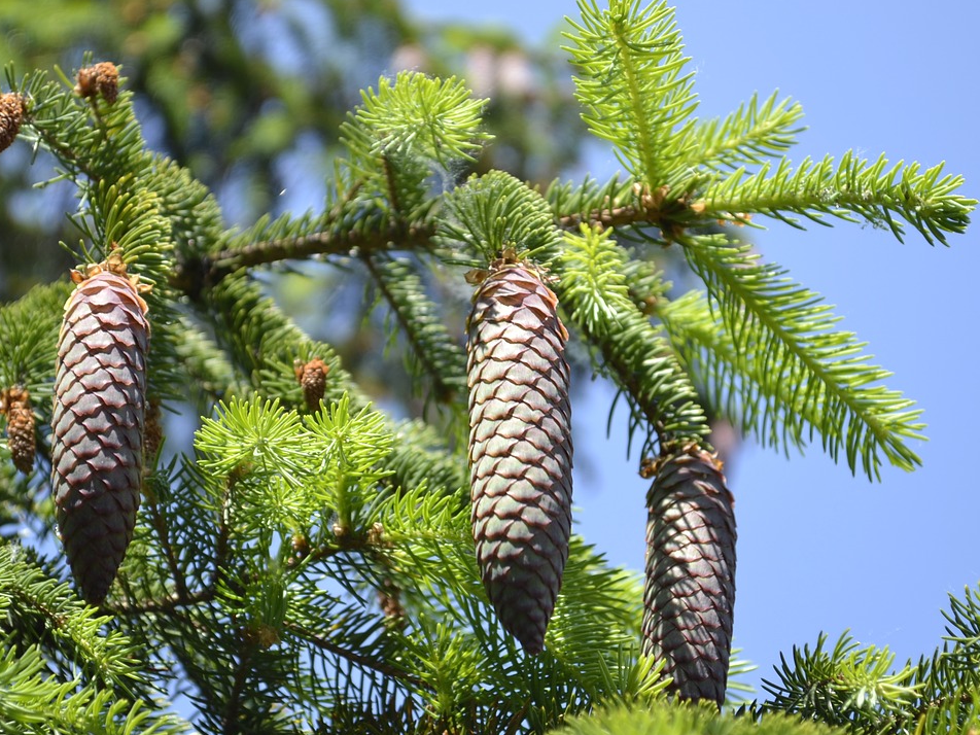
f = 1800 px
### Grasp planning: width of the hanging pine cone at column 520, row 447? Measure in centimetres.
2.9

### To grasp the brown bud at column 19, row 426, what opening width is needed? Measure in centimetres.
0.9

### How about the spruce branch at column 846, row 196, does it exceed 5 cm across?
no

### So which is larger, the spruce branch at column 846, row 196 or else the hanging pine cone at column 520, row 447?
hanging pine cone

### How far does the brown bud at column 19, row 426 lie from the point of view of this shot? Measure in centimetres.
61.9

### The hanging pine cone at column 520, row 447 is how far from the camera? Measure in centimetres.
54.0

